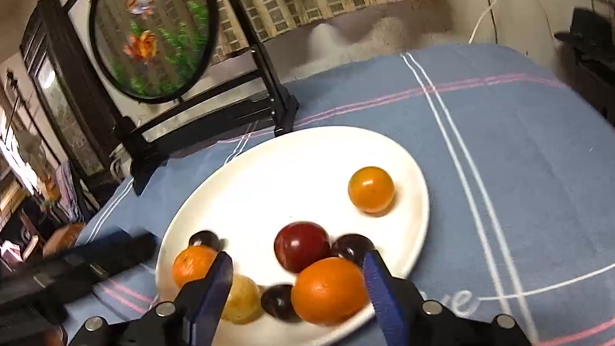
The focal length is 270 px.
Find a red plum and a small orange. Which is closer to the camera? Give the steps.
Red plum: pixel (302, 246), depth ≈ 17.7 cm
Small orange: pixel (371, 189), depth ≈ 20.2 cm
Comparison: 17.7 < 20.2
Closer to the camera: red plum
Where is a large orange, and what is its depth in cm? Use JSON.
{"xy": [330, 290], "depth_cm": 13.8}
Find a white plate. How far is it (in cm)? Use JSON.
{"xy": [287, 179], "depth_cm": 29.9}
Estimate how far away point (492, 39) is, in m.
0.679
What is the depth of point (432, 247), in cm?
17.1
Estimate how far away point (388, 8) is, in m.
0.762
